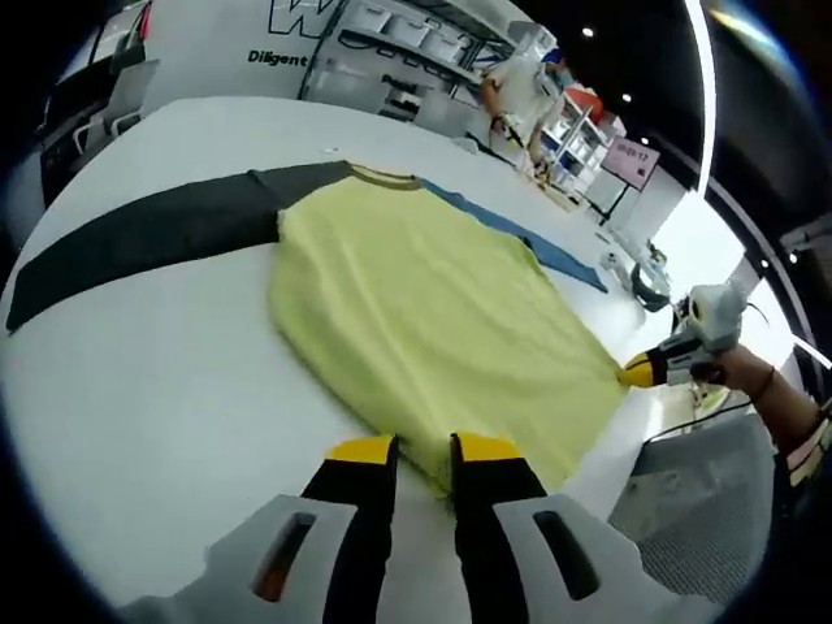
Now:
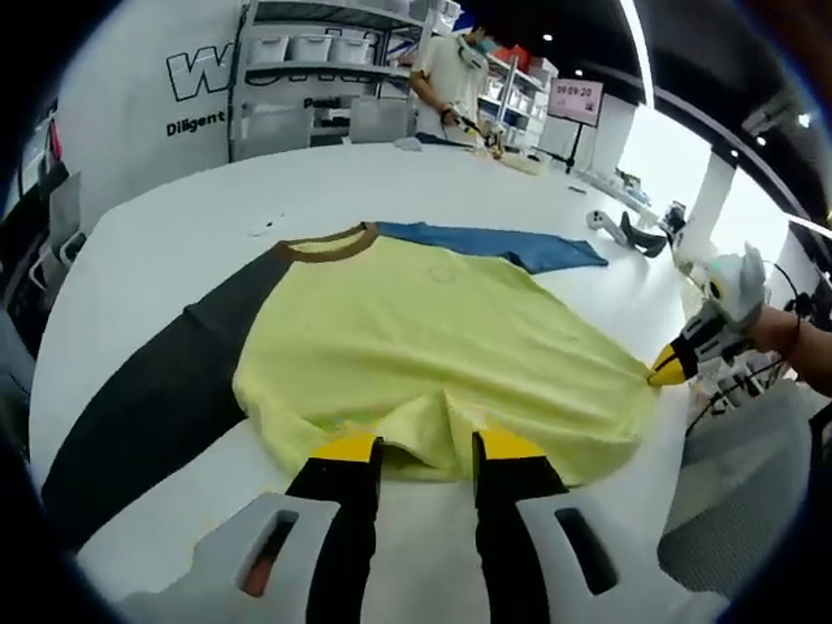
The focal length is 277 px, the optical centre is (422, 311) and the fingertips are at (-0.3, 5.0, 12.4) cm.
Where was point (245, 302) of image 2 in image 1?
[303, 183]
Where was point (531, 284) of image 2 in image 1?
[535, 266]
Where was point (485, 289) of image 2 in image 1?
[497, 252]
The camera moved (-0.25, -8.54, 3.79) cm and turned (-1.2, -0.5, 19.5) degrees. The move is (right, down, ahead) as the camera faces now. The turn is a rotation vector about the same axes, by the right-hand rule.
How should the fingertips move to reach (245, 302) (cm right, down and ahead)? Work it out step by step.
In image 1: (303, 183)
Lens distortion: too large to triangulate
Depth ≈ 22.1 cm
Right of the camera ≈ -16.7 cm
Down from the camera ≈ -0.8 cm
From the fingertips = (right, down, depth) - fingertips = (-16.7, -0.8, 22.1) - (-0.3, 5.0, 12.4) = (-16.4, -5.8, 9.7) cm
If I closed now, would that point be between the fingertips? no
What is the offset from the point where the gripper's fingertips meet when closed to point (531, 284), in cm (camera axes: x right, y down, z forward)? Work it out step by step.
In image 1: (535, 266)
Lens distortion: too large to triangulate
Depth ≈ 31.3 cm
Right of the camera ≈ 13.0 cm
Down from the camera ≈ -3.2 cm
From the fingertips = (right, down, depth) - fingertips = (13.0, -3.2, 31.3) - (-0.3, 5.0, 12.4) = (13.3, -8.2, 18.9) cm
If I closed now, would that point be between the fingertips? no
